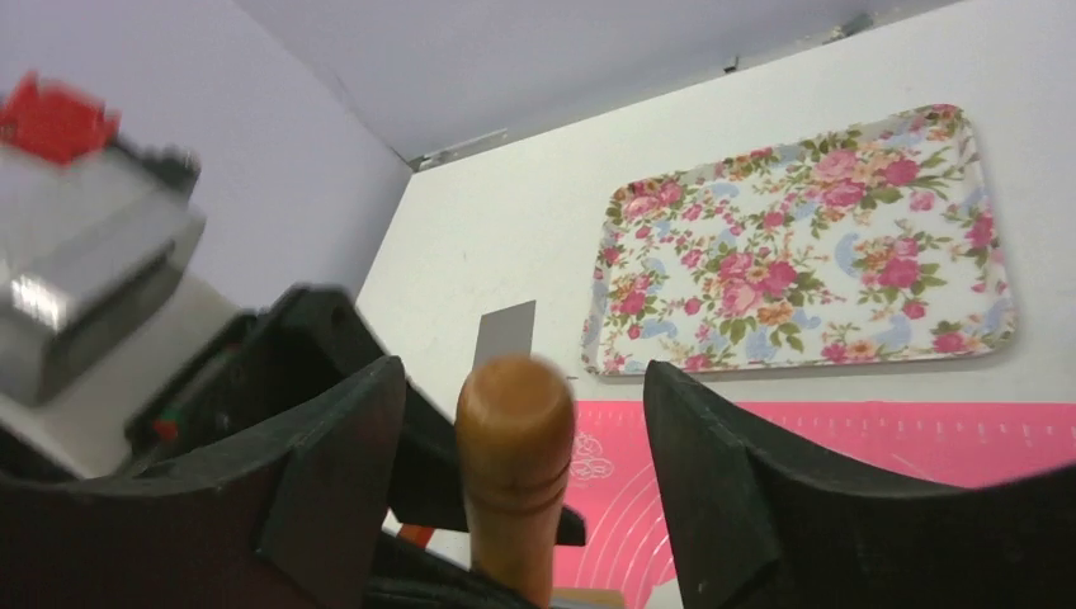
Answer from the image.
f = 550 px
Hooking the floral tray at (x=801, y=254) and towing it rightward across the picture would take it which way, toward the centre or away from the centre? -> away from the centre
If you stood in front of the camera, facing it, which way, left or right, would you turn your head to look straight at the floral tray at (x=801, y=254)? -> left
